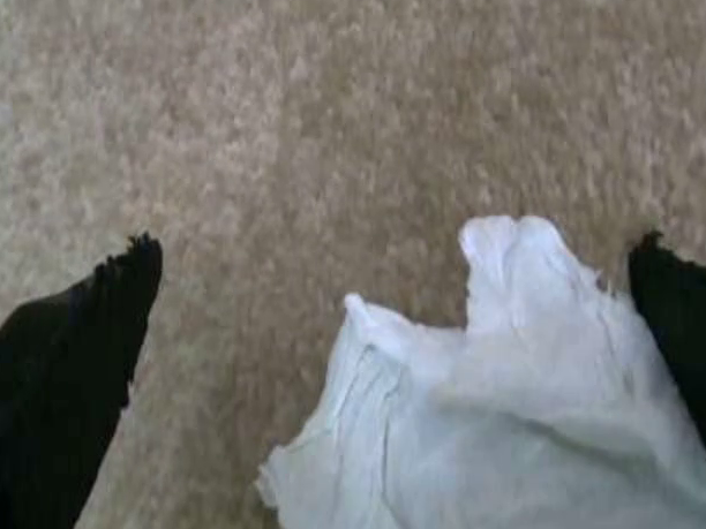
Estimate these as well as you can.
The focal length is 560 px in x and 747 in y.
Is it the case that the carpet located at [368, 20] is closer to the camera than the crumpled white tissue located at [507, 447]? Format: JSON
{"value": false}

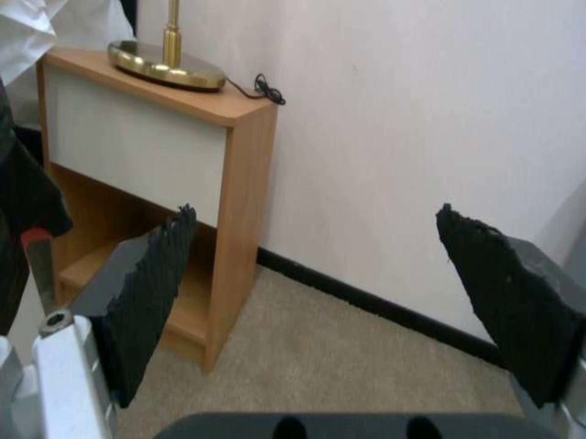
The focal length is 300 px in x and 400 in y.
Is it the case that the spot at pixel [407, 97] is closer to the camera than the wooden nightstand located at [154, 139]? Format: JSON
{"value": false}

